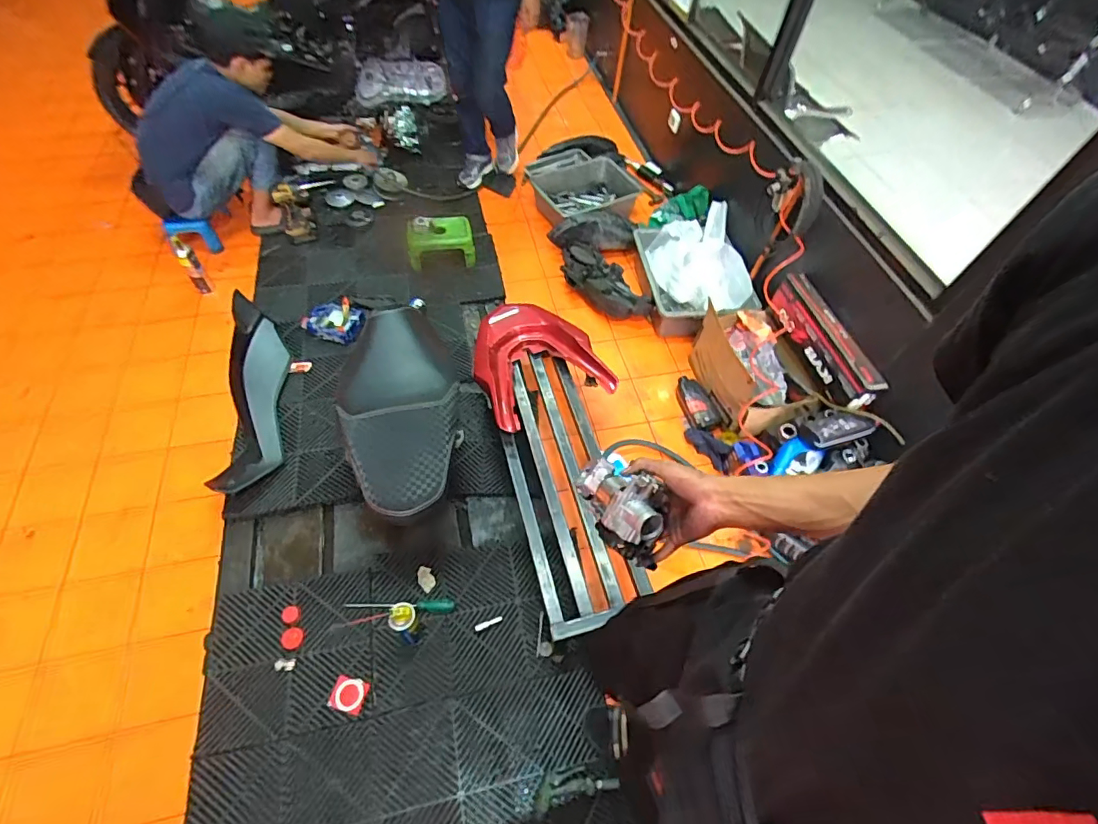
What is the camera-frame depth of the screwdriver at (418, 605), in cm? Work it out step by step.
Edges: (344, 606), (456, 606)
Physical size across the line of sight ≈ 31.5 cm
Size in the image = 456 - 344 = 112 px
Focal length ≈ 500 px
Depth = focal length * physical size / size in the image = 500 * 31.5 / 112 = 140.6 cm
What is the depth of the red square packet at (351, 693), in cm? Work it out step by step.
Edges: (355, 677), (343, 713)
Physical size across the line of sight ≈ 9.8 cm
Size in the image = sqrt((355 - 343)^2 + (713 - 677)^2) = 38 px
Depth = focal length * physical size / size in the image = 500 * 9.8 / 38 = 128.9 cm
